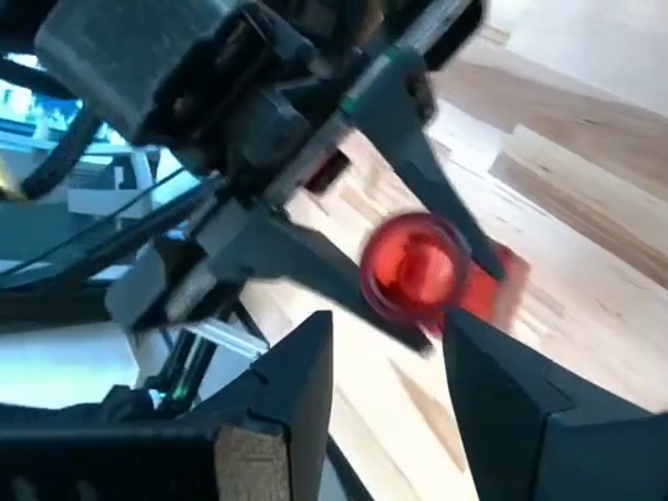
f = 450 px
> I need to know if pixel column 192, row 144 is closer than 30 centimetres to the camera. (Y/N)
Y
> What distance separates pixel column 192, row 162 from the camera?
Approx. 16.4 centimetres
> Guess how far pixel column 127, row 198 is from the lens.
Approx. 155.6 centimetres
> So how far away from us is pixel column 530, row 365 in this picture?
Approx. 7.4 centimetres
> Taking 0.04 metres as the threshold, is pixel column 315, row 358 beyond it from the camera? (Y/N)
Y
